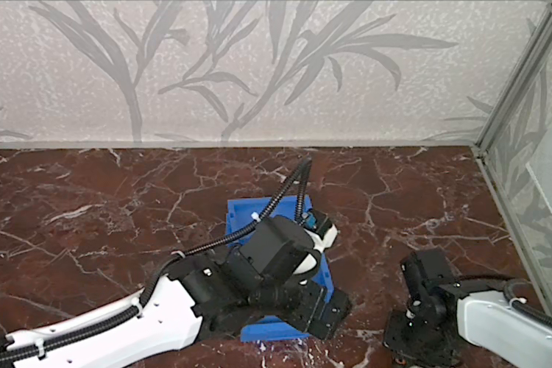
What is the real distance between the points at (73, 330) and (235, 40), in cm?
75.7
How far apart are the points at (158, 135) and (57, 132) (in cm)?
23.3
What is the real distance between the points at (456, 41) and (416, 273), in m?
0.554
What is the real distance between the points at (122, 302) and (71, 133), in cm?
80.8
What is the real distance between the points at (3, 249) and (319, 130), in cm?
73.5
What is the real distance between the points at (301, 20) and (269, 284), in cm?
63.4
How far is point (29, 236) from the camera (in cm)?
108.7
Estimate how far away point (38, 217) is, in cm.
111.2
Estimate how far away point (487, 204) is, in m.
1.144
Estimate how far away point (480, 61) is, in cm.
111.9
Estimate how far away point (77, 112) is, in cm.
120.9
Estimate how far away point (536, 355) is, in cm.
53.3
